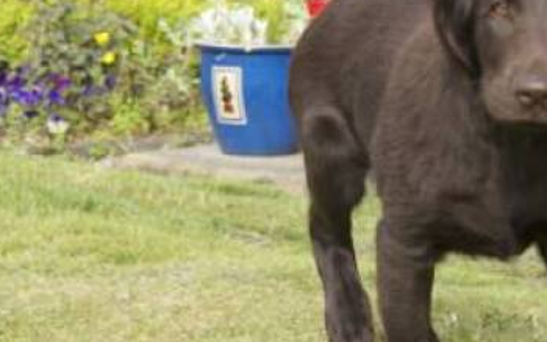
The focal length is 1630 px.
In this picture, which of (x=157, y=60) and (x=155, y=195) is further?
(x=157, y=60)

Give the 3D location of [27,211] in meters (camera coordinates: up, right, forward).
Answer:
(-0.16, -0.97, 6.40)

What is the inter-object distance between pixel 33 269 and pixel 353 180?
1.57m

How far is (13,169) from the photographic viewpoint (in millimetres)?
7469

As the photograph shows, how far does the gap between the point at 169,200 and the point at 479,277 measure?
5.86ft

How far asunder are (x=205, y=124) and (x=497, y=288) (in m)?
4.37

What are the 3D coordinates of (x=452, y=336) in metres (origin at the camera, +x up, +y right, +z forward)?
(-0.46, 0.50, 4.55)

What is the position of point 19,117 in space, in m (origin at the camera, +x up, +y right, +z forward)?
(0.31, -1.47, 9.41)

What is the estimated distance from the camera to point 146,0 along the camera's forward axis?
32.8 feet

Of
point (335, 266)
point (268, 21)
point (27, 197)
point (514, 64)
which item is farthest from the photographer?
point (268, 21)

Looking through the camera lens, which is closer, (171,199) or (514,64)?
(514,64)

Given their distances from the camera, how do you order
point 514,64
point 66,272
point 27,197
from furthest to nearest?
point 27,197, point 66,272, point 514,64

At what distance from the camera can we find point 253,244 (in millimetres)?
6433

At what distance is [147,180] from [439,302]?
9.19ft

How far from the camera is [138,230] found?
6125mm

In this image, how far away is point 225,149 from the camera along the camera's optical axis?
872 cm

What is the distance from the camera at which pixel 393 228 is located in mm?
3640

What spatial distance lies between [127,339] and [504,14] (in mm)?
1606

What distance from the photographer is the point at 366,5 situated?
4395 mm

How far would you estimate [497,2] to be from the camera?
3371 millimetres

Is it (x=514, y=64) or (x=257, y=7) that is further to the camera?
(x=257, y=7)

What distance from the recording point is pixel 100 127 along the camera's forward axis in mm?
9645

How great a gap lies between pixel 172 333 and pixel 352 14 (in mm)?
1012
